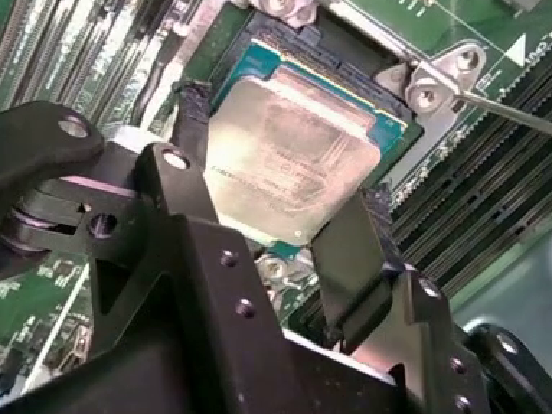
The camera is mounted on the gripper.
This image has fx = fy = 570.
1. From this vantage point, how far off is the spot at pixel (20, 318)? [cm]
~20.3 centimetres
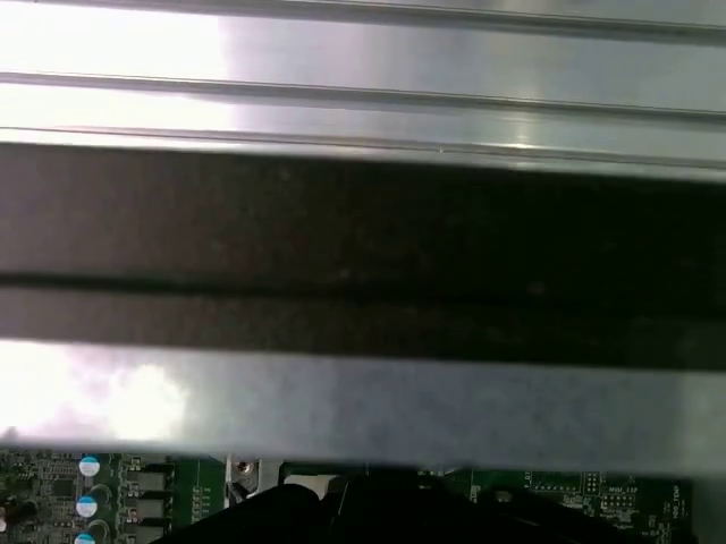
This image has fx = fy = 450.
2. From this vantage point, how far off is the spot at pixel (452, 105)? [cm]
~20.9 centimetres
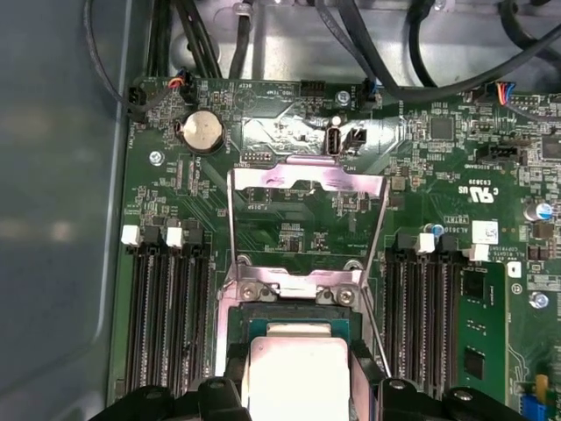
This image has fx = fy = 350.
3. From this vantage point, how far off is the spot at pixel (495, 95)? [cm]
~16.7 centimetres
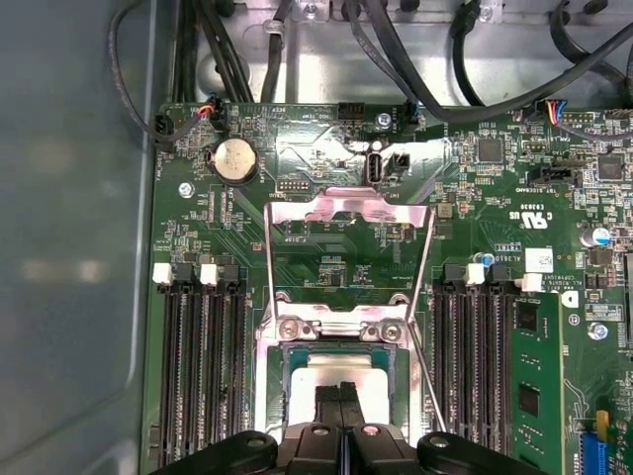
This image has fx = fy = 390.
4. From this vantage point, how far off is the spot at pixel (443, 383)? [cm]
~17.8 centimetres
